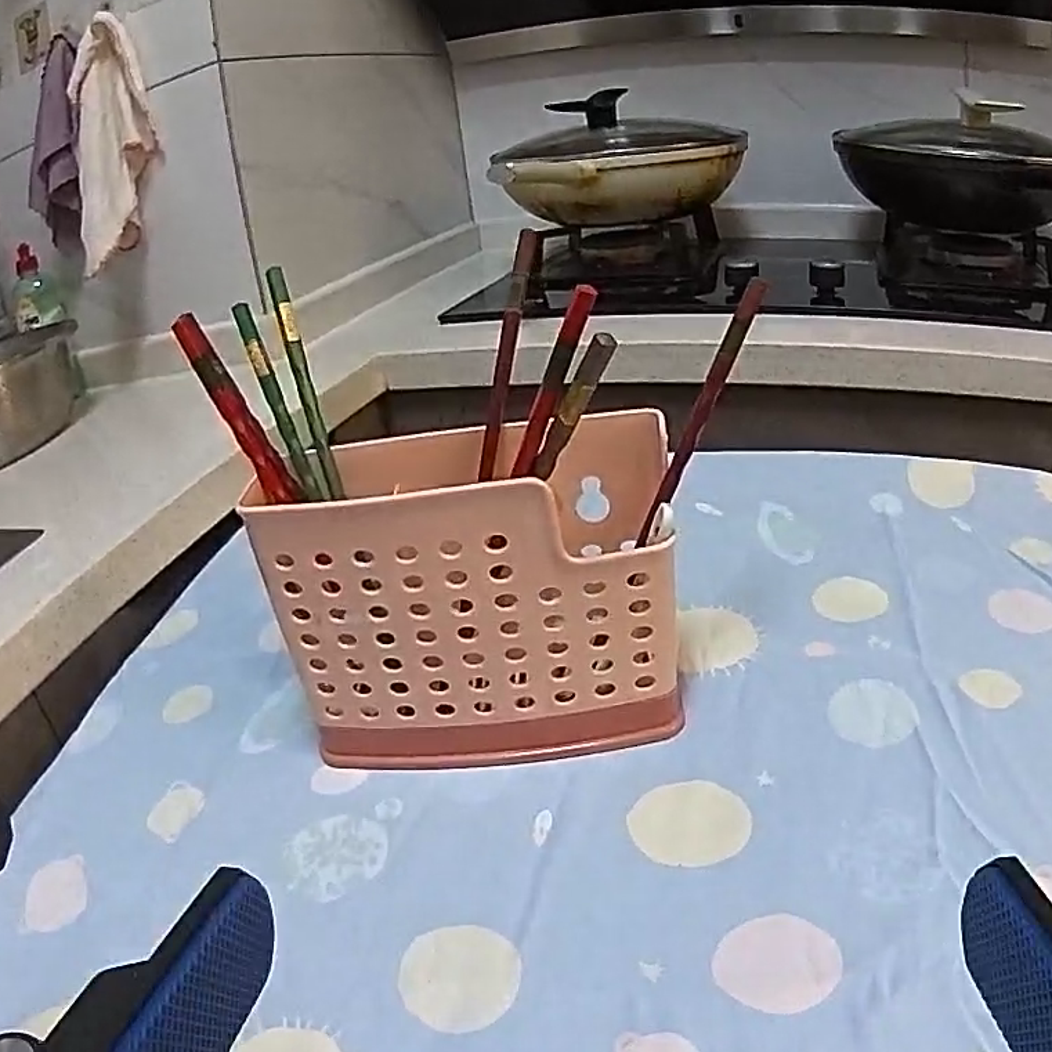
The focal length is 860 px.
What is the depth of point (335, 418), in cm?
77.7
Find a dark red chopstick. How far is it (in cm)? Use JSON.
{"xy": [581, 304], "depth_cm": 29.2}
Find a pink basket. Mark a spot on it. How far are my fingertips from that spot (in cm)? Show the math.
Where the fingertips would meet: at (628, 873), depth ≈ 12.9 cm
Pink basket: at (458, 622), depth ≈ 36.8 cm
Ahead = object depth - fingertip depth = 36.8 - 12.9 = 23.9 cm
Right of the fingertips ≈ -7.2 cm
Down from the fingertips ≈ -4.3 cm
Distance = √(ahead² + right² + down²) = √(23.9² + (-7.2)² + (-4.3)²) = 25.3 cm
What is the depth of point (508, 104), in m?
1.176
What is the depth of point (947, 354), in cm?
69.7
